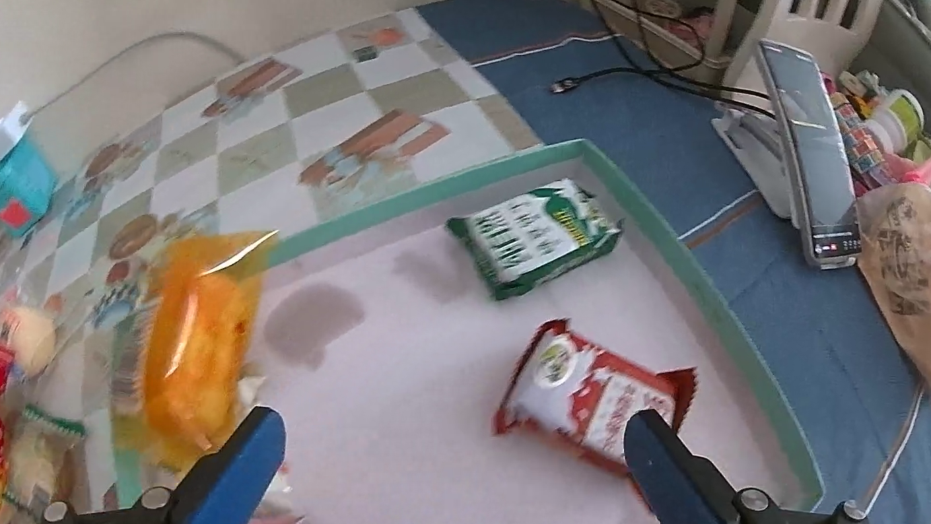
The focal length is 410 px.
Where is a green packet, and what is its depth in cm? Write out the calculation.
Position in the image: (535, 236)
Edges: (520, 194), (559, 275)
Size in the image = sqrt((559 - 520)^2 + (275 - 194)^2) = 90 px
Physical size ≈ 4.5 cm
Depth = focal length * physical size / size in the image = 410 * 4.5 / 90 = 20.5 cm
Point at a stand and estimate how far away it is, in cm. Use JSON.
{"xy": [758, 161], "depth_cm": 24.5}
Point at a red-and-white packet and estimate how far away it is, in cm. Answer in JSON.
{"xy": [592, 398], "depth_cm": 14.9}
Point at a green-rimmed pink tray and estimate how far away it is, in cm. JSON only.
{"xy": [740, 341], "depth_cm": 15.5}
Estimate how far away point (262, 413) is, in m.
0.094
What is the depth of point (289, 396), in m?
0.182
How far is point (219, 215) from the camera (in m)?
0.248
